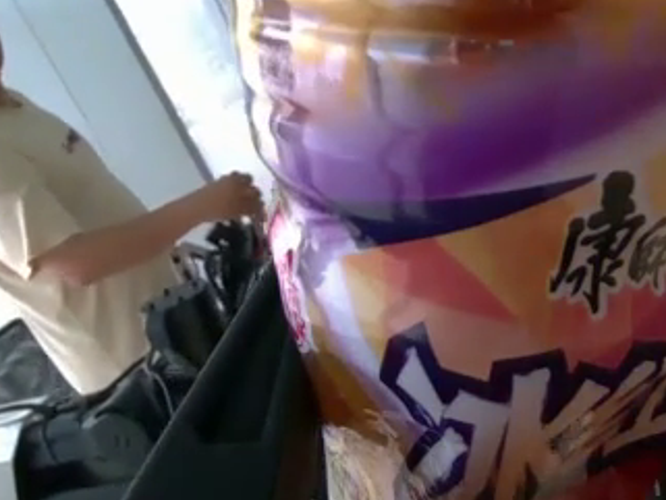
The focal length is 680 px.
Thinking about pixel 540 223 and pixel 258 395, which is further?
pixel 258 395

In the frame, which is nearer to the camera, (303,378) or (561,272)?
(561,272)

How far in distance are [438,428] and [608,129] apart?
1.50 inches

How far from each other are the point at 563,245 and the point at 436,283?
13 millimetres

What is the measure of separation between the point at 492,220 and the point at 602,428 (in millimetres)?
32

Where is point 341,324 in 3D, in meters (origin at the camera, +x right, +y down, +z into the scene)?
(0.001, 0.008, 0.077)

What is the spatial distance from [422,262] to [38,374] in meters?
1.885

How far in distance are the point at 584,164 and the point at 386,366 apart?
31mm

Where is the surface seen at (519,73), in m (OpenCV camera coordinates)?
(0.016, -0.015, 0.058)

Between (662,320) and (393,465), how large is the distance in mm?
37

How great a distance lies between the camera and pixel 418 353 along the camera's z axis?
0.239ft

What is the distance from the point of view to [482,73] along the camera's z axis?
5.8cm

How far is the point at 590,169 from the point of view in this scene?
2.37 inches

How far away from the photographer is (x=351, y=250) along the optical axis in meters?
0.071

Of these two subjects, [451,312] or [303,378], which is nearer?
[451,312]

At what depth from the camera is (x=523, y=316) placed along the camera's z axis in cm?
6.8

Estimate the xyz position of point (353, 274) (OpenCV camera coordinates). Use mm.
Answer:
(2, 3, 73)

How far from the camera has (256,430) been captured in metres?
0.085

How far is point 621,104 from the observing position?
0.190 feet

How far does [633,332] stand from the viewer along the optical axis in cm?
7.0

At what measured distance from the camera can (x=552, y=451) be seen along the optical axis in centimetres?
7.7
